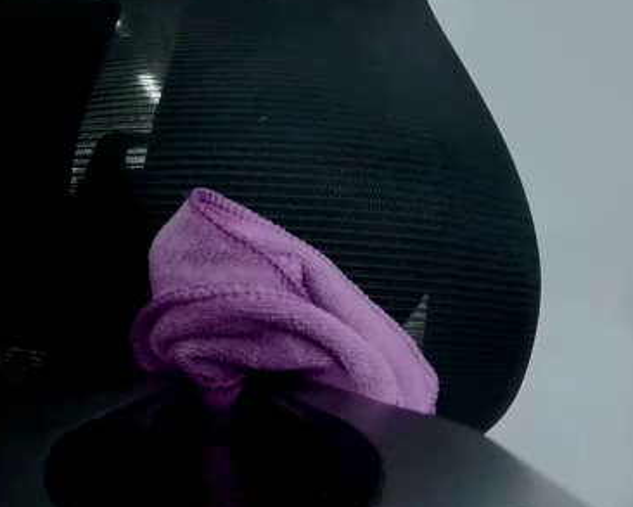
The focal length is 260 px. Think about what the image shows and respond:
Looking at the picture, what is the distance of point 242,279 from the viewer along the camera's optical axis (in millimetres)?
88

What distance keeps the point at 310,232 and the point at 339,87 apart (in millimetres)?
82

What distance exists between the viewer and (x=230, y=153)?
0.108m

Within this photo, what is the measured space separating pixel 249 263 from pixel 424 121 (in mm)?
126

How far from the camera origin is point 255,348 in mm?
84

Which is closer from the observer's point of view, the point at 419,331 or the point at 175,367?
the point at 175,367

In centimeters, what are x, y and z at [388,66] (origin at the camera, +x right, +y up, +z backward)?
(5.0, 10.8, -14.2)

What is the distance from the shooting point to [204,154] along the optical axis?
4.12 inches

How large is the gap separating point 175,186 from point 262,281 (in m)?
0.058

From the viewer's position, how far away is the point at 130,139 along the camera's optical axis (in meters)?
0.094

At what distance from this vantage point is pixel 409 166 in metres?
0.135

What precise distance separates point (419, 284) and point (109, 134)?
166mm

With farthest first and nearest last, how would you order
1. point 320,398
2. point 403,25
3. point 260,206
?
point 403,25
point 260,206
point 320,398

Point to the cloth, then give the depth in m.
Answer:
(265,314), 0.082 m

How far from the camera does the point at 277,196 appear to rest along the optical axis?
0.112m

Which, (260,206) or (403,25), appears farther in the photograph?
(403,25)

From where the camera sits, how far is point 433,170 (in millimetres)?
139

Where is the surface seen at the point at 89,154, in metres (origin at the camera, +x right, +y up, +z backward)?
(-0.104, 0.049, -0.087)
